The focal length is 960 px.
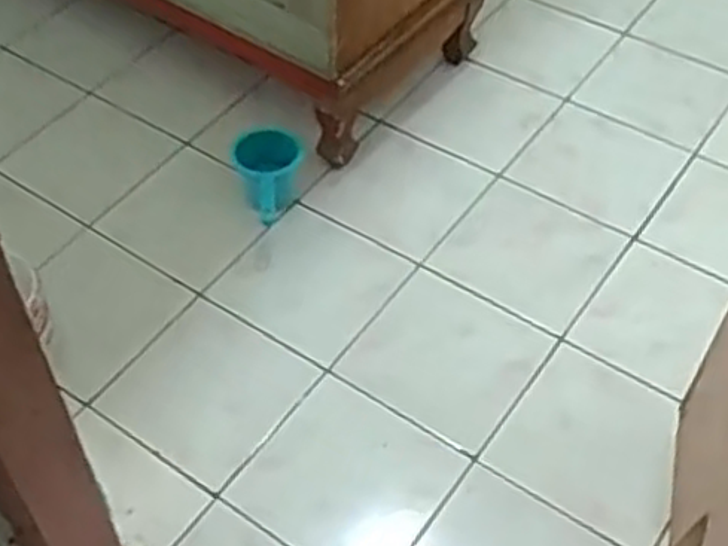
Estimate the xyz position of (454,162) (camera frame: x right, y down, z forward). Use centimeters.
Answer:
(20.1, -24.5, 215.5)

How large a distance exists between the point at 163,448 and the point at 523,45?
1416 millimetres

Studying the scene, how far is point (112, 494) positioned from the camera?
1.575m

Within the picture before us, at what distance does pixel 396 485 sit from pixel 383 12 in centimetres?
94.0

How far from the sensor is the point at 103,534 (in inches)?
51.86

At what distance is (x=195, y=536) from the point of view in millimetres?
1542

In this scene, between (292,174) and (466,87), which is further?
(466,87)

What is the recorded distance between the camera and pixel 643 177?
6.908ft

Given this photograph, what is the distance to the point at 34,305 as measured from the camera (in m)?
1.610

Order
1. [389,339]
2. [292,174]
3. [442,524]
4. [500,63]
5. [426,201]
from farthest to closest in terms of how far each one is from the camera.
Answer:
[500,63] > [426,201] > [292,174] > [389,339] > [442,524]

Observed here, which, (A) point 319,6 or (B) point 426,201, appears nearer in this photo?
(A) point 319,6

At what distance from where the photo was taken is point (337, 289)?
6.030 ft

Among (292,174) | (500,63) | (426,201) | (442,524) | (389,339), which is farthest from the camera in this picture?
(500,63)

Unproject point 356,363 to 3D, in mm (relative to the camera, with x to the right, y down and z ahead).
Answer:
(-14, 163, 1733)

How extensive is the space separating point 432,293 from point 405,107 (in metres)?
0.635

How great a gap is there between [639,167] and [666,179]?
0.066 m

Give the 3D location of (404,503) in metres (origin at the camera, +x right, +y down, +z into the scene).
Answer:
(0.065, 0.375, 1.571)

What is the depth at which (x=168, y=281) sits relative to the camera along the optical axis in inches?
73.70

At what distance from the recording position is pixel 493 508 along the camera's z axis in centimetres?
157.8

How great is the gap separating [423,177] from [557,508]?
84.7cm

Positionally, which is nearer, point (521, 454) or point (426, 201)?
point (521, 454)

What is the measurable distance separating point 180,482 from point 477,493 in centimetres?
49.0

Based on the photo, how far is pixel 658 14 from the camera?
8.433 ft
